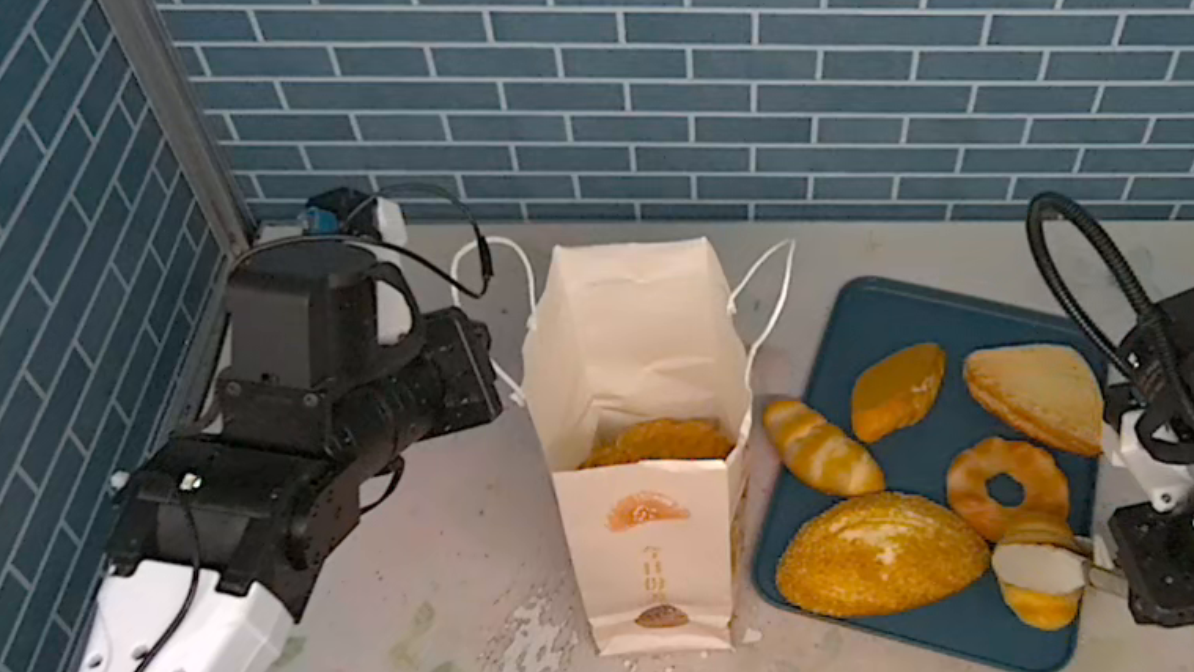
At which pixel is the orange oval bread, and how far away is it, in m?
(897, 389), 1.045 m
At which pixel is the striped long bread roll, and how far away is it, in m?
(814, 444), 1.018 m
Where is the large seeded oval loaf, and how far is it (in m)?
(862, 556), 0.930 m
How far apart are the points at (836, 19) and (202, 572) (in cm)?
79.9
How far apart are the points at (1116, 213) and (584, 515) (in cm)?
75.8
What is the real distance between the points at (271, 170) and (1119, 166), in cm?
90.3
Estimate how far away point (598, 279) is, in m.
0.883
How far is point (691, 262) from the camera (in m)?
0.880
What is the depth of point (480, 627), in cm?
95.1
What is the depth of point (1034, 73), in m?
1.138
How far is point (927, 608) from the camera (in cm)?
93.9
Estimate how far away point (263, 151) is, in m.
1.216
